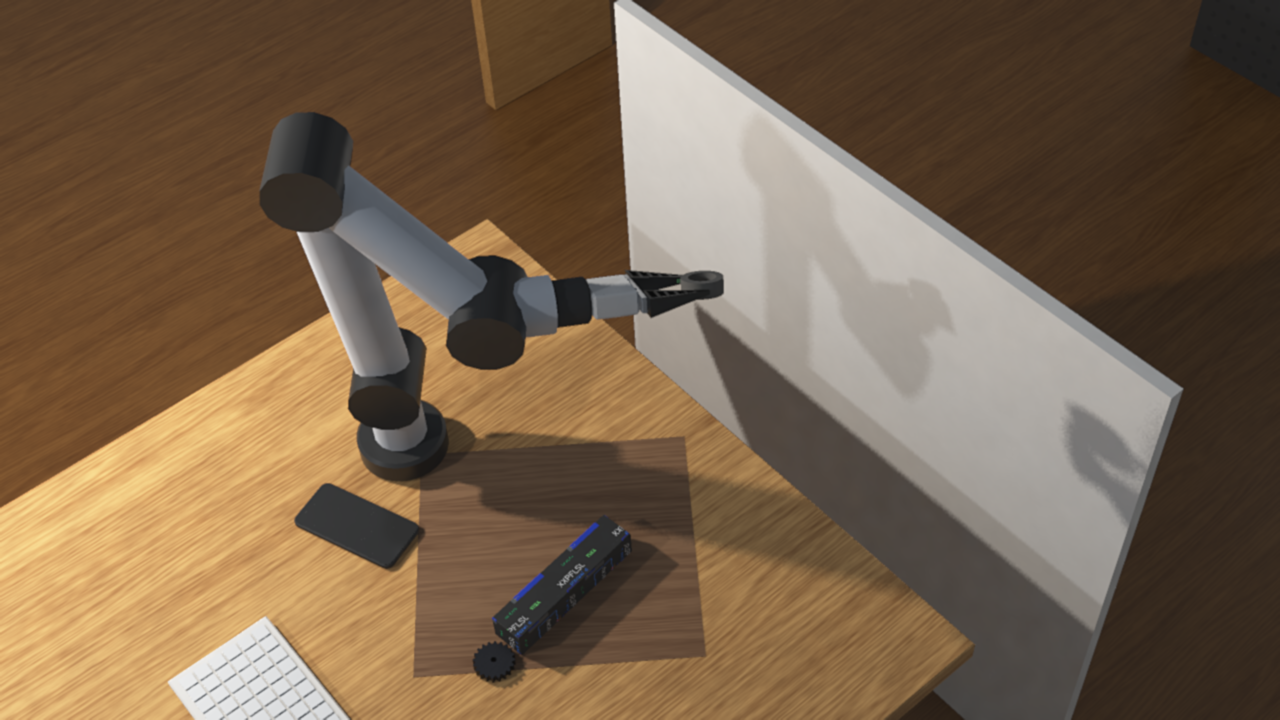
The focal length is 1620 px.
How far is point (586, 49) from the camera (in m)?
3.612
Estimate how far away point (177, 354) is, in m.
3.109
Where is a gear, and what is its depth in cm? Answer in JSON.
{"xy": [488, 664], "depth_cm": 182.9}
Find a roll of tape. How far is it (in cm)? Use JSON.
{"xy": [704, 282], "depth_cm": 179.4}
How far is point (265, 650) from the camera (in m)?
1.845
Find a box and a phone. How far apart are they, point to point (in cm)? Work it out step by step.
Box: pixel (562, 584), depth ≈ 186.2 cm
Phone: pixel (357, 525), depth ≈ 196.2 cm
Difference across the image ≈ 25.9 cm
Depth difference = 196.2 - 186.2 = 10.0 cm
Total distance = √(difference across the image² + depth difference²) = √(25.9² + 10.0²) = 27.8 cm
